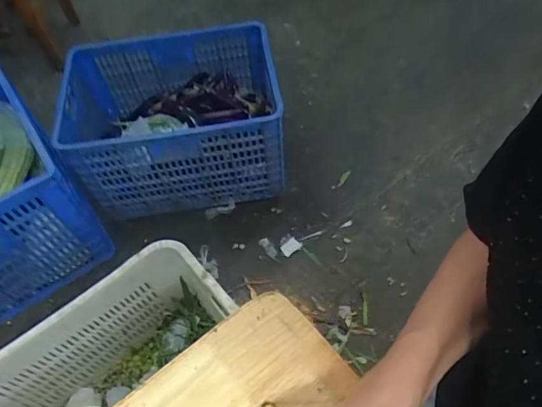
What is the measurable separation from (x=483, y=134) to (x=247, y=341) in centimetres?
135.4

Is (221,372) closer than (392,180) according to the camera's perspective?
Yes

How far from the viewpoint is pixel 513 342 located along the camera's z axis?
0.316 m

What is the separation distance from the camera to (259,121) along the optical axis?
109.3 centimetres

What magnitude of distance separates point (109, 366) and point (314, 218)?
706 mm

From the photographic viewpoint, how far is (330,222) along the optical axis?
1.341 metres

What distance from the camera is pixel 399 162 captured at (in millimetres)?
1431

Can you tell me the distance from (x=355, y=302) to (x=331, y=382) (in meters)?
0.832

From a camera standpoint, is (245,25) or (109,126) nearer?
(245,25)

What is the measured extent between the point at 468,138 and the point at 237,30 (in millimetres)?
833

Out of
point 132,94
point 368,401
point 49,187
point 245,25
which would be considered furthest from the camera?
point 132,94

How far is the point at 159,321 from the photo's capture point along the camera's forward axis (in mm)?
1159

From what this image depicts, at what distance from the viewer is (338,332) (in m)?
1.143

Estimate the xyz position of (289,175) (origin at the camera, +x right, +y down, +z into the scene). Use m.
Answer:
(0.061, -0.090, 1.408)

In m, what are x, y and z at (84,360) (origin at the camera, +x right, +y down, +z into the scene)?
(-0.455, 0.382, 1.057)

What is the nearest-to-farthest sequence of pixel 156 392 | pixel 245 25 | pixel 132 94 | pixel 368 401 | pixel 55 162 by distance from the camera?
pixel 368 401, pixel 156 392, pixel 55 162, pixel 245 25, pixel 132 94

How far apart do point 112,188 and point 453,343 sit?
3.647 feet

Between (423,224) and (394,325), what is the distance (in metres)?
0.335

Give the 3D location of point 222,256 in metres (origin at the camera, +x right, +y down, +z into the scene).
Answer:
(-0.140, 0.155, 1.264)

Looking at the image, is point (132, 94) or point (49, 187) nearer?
point (49, 187)

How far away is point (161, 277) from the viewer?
1055 mm

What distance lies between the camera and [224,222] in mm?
1443

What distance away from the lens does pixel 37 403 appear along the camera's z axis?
3.351 feet
